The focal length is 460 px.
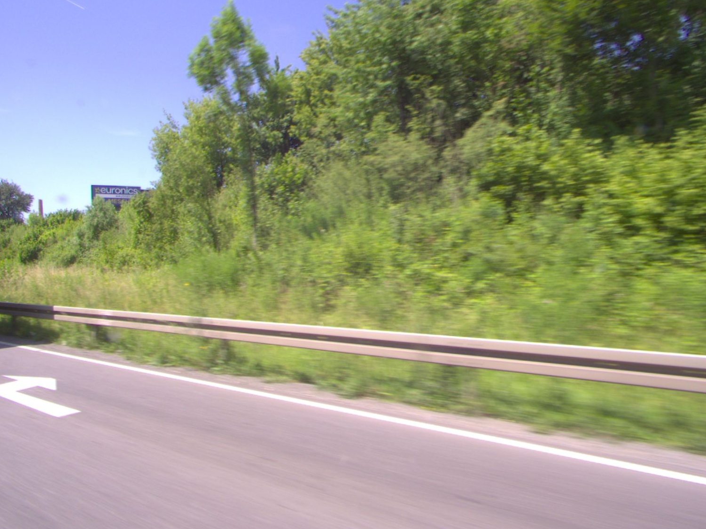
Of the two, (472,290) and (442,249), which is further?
(442,249)

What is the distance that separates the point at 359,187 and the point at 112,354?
13.2 meters

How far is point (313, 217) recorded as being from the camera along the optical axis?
1945 cm

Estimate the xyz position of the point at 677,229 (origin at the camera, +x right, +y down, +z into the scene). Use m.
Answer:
(6.98, -0.73, 10.04)

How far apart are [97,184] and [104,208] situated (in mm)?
34938

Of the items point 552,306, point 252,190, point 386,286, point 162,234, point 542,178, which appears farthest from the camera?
point 162,234

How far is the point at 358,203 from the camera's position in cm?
1794

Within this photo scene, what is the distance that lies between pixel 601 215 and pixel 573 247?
7.70ft

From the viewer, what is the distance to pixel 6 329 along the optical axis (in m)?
11.6

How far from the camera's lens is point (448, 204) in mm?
15388

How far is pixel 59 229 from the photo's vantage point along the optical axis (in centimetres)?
5046

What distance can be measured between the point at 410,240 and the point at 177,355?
638cm

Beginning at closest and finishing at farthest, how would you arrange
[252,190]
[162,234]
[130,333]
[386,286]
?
[386,286] → [130,333] → [252,190] → [162,234]

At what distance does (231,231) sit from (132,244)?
14175 mm

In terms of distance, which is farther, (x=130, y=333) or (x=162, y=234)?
(x=162, y=234)

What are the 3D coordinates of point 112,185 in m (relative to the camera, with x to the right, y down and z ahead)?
(-38.00, -11.99, 72.16)

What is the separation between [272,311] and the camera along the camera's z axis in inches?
448

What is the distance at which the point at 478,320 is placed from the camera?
8811 millimetres

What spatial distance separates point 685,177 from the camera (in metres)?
10.3

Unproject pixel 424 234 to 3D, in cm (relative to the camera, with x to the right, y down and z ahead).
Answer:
(199, -80, 1282)

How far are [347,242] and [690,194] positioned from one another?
7.32 metres

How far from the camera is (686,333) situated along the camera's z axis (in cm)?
722

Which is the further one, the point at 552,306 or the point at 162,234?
the point at 162,234
